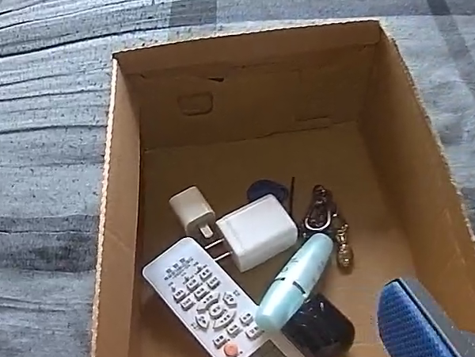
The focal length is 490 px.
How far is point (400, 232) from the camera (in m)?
0.35
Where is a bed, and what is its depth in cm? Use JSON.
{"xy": [23, 38], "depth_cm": 60.0}
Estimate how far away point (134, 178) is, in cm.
34.0
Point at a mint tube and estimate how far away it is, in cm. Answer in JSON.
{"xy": [296, 280], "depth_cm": 31.3}
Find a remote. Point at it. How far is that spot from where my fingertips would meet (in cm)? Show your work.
Where the fingertips would meet: at (171, 269), depth ≈ 13.1 cm
Remote: at (225, 320), depth ≈ 31.8 cm
Ahead = object depth - fingertip depth = 31.8 - 13.1 = 18.7 cm
Right of the fingertips ≈ 3.7 cm
Down from the fingertips ≈ 8.7 cm
Distance = √(ahead² + right² + down²) = √(18.7² + 3.7² + 8.7²) = 21.0 cm
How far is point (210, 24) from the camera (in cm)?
54.8
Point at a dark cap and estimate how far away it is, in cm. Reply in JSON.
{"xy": [320, 332], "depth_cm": 28.7}
